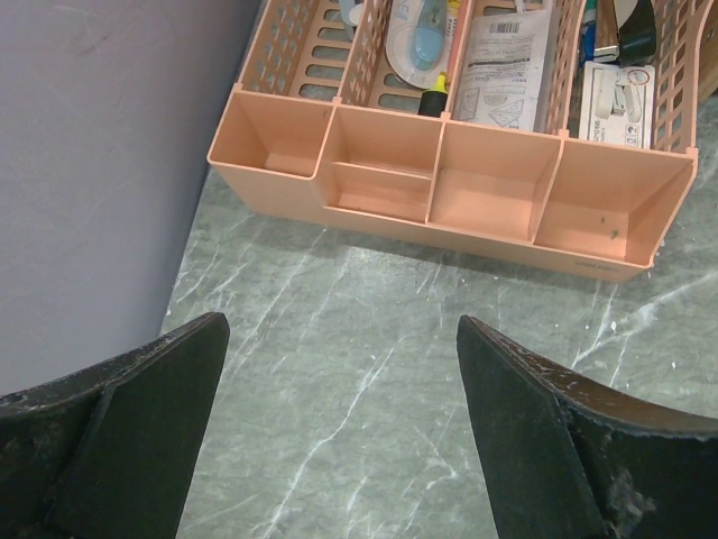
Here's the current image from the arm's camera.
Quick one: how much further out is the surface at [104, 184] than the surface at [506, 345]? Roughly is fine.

My estimate is 0.21 meters.

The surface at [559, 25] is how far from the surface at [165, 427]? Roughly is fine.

That's roughly 0.45 meters.

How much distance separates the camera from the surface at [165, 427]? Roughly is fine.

I'd estimate 0.11 meters.

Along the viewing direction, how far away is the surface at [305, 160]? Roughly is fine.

About 0.40 meters.

